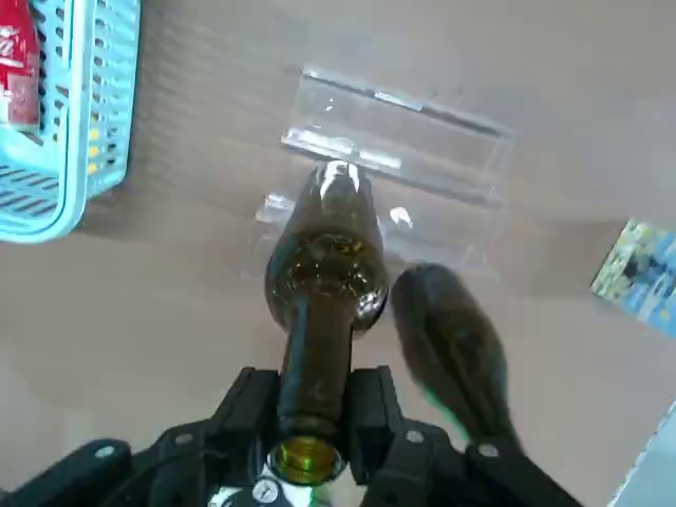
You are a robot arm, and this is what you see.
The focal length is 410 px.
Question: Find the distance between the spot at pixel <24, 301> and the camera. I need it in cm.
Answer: around 62.9 cm

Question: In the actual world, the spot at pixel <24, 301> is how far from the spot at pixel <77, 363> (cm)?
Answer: around 12.7 cm

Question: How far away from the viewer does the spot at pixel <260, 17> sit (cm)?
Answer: around 51.0 cm

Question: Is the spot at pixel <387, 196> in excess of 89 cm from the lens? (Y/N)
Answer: N

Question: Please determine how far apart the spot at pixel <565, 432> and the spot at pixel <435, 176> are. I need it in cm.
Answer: around 53.1 cm

